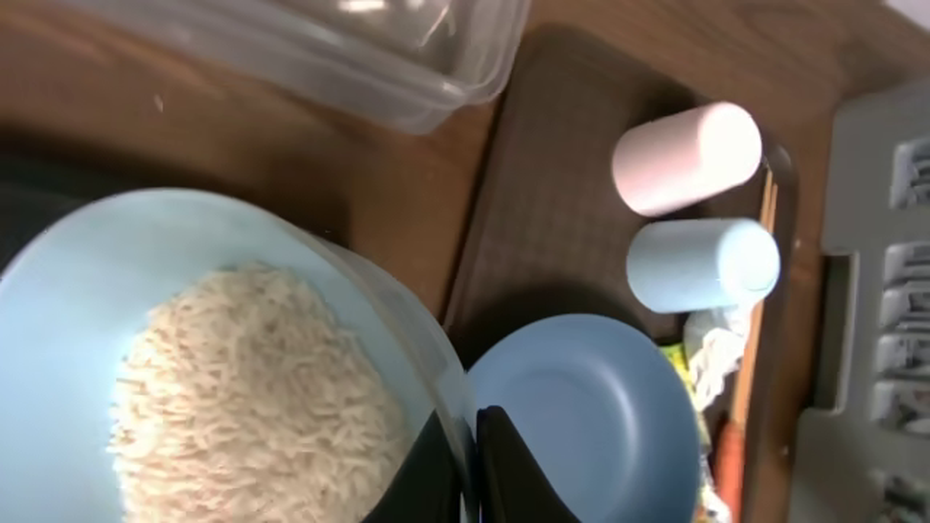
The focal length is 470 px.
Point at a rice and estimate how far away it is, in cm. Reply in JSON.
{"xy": [259, 436], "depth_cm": 14.5}
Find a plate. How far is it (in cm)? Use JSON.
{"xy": [583, 382], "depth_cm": 35.0}
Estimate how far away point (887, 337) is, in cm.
39.2
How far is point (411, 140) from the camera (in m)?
0.326
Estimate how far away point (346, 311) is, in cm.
14.0
